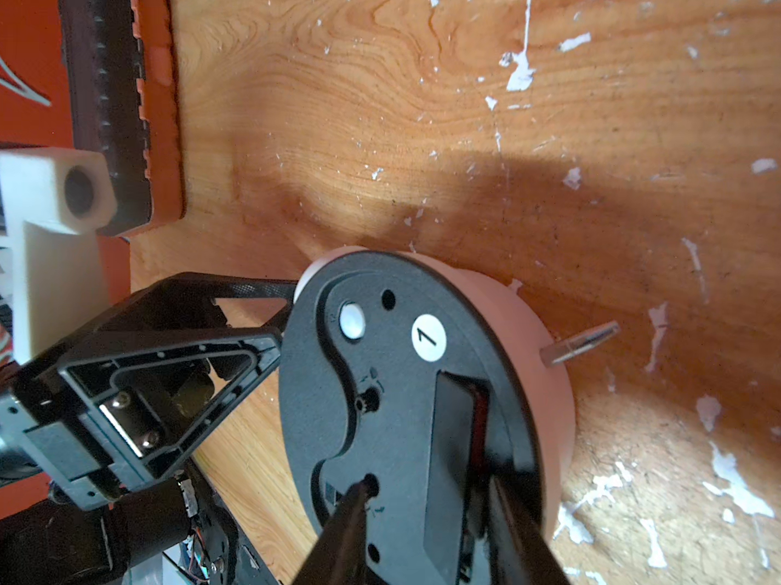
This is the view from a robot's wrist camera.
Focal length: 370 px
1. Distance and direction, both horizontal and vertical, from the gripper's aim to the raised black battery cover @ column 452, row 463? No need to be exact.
5 mm right, 2 mm up
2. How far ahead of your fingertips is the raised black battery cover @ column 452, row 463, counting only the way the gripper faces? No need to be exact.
approx. 10 mm
